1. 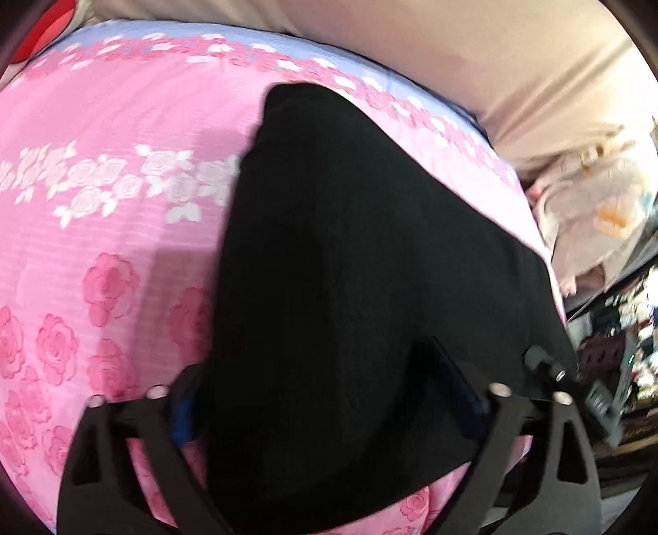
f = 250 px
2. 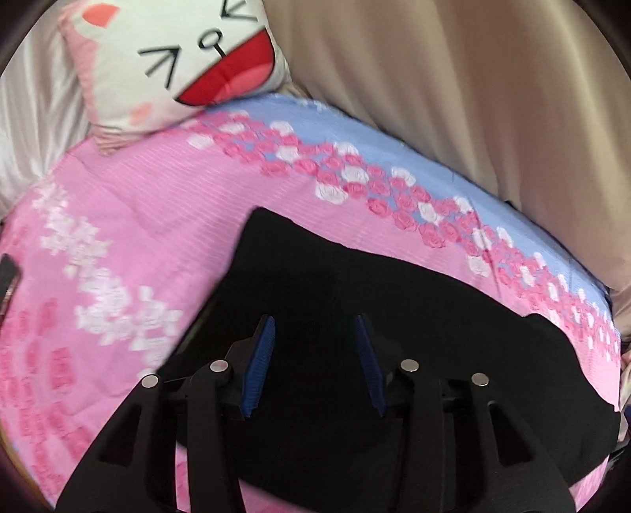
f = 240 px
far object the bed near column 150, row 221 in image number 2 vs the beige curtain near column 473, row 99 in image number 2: The beige curtain.
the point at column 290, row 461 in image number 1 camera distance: 77 millimetres.
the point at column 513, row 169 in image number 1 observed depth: 543 millimetres.
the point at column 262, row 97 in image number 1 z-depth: 200 millimetres.
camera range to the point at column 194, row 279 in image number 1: 113 millimetres.
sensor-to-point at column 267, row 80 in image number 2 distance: 336 millimetres.
